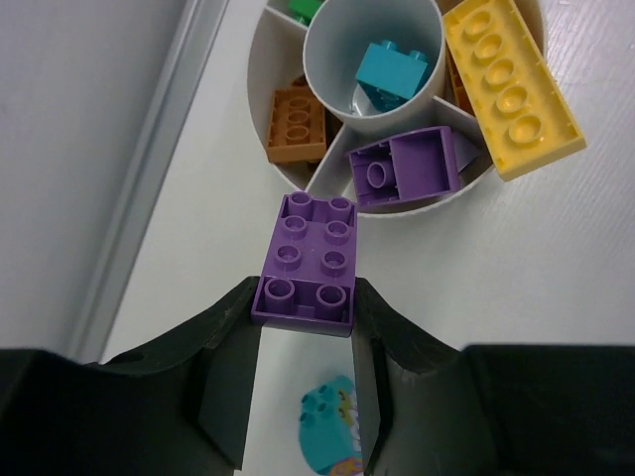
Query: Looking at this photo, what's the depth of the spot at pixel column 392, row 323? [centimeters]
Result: 9.4 centimeters.
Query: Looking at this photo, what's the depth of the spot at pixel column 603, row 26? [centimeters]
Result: 23.4 centimeters.
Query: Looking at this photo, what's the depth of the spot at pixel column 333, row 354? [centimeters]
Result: 30.3 centimeters.
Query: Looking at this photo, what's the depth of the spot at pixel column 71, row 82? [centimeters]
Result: 31.2 centimeters.
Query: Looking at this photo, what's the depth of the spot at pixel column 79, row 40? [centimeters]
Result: 30.2 centimeters.
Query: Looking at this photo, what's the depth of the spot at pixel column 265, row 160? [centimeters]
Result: 31.4 centimeters.
